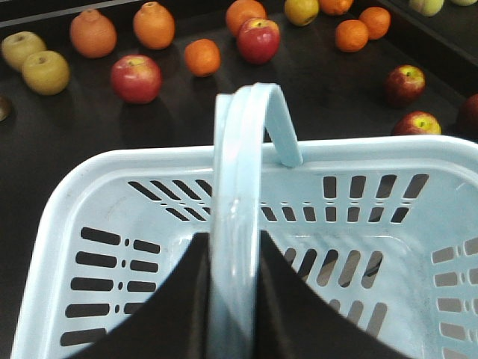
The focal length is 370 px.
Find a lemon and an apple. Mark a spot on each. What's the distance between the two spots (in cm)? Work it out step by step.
Lemon: pixel (301, 13), depth ≈ 88.2 cm
Apple: pixel (137, 78), depth ≈ 67.1 cm
Difference in the image plane ≈ 39.3 cm
Depth difference = 88.2 - 67.1 = 21.1 cm
Straight-line distance = √(difference in the image plane² + depth difference²) = √(39.3² + 21.1²) = 44.6 cm
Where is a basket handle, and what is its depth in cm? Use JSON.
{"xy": [256, 106], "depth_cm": 12.0}
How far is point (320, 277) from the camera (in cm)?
31.4
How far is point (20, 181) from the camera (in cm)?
59.7
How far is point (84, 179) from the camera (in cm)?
24.3
